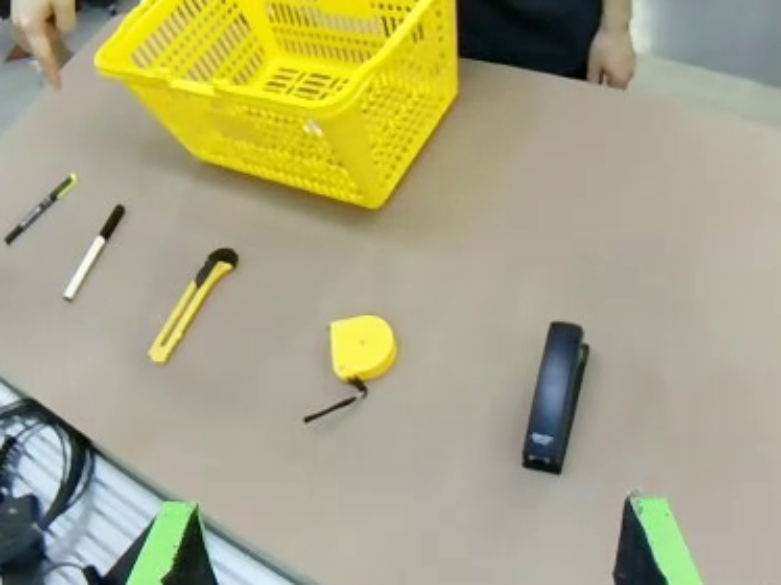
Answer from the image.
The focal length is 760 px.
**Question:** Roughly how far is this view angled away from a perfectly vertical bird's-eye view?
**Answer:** 36 degrees.

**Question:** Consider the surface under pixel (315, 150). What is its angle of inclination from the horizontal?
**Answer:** 81 degrees.

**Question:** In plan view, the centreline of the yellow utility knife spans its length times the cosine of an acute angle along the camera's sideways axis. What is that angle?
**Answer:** 58 degrees.

